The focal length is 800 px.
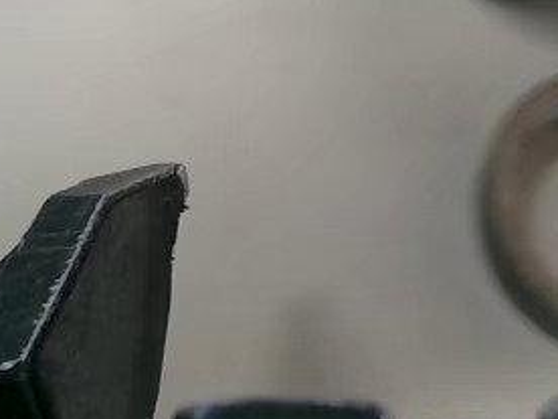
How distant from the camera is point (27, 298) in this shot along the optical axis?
0.068 metres

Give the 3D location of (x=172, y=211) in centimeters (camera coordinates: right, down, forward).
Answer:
(-1.3, 0.0, 10.4)

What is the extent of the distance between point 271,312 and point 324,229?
1.8 centimetres

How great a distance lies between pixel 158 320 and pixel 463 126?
3.20 inches

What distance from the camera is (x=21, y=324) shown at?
0.065 metres

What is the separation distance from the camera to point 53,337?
0.065m

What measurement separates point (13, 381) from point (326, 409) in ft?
0.077

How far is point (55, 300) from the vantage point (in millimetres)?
68

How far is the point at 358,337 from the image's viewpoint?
0.140 metres

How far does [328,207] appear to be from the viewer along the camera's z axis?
0.485ft

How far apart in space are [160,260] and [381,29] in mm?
83

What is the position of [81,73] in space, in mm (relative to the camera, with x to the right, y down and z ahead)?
(-38, -27, 161)

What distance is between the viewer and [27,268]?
7.2 centimetres

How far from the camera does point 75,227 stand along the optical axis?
76mm

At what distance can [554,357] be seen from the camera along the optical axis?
0.450 feet

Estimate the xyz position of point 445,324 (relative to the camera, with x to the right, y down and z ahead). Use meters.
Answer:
(0.030, 0.020, 0.140)
